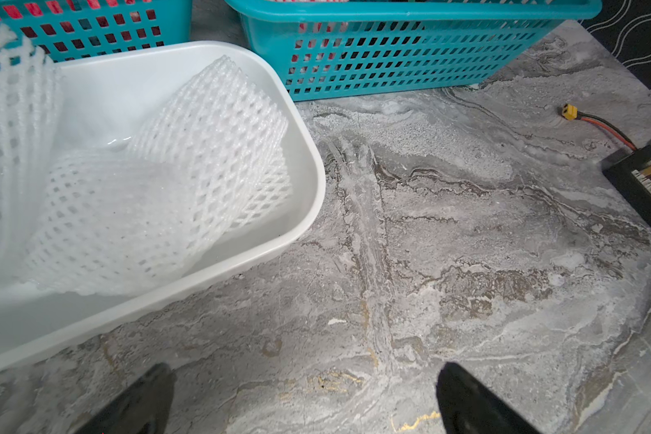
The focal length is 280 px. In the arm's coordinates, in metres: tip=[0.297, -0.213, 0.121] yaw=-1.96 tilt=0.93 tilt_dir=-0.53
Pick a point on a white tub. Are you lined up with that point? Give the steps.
White tub: at (311, 171)
Spot straight below the gripper: (281, 375)
Gap right in the picture: about 0.009 m
Gap up in the picture: about 0.114 m
Picture right, in the arm's axes = (cos(yaw), sin(yaw)) = (cos(-1.96), sin(-1.96)) = (-0.379, -0.925)
Picture up, in the arm's axes = (-sin(yaw), cos(yaw)) = (0.925, -0.379)
Move = gap right * picture right + gap up * picture up = 0.009 * (-0.379, -0.925) + 0.114 * (0.925, -0.379) = (0.102, -0.052) m
Target = tip + move = (0.297, -0.213) + (0.102, -0.052) = (0.399, -0.265) m
Distance to move = sqrt(0.102^2 + (-0.052)^2) = 0.114 m
Lined up (within 0.02 m)? 0.114 >= 0.02, so no
